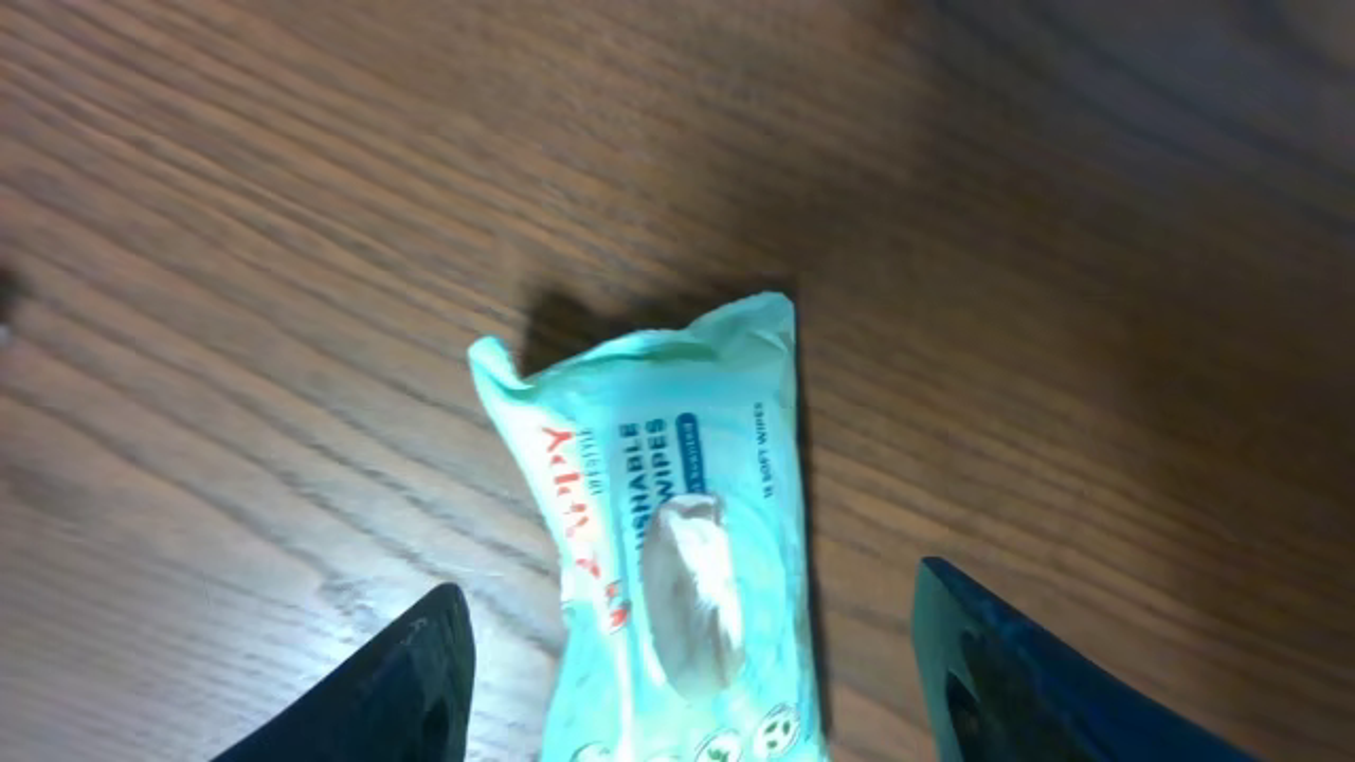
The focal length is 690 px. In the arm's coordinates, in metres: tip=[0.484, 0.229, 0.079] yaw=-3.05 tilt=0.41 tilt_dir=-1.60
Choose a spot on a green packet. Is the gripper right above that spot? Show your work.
Green packet: at (646, 430)
Where the gripper would land: (659, 543)
Gap right in the picture ~ -0.003 m
Gap up in the picture ~ 0.022 m
Picture right, in the arm's axes = (cos(yaw), sin(yaw)) = (cos(-3.05), sin(-3.05)) = (-0.996, -0.091)
Picture up, in the arm's axes = (-sin(yaw), cos(yaw)) = (0.091, -0.996)
Move = gap right * picture right + gap up * picture up = -0.003 * (-0.996, -0.091) + 0.022 * (0.091, -0.996) = (0.005, -0.022) m
Goal = tip + move = (0.484, 0.229) + (0.005, -0.022) = (0.489, 0.207) m
Length of the move = sqrt(0.005**2 + (-0.022)**2) = 0.023 m
Lined up (within 0.02 m)? 0.023 >= 0.02, so no
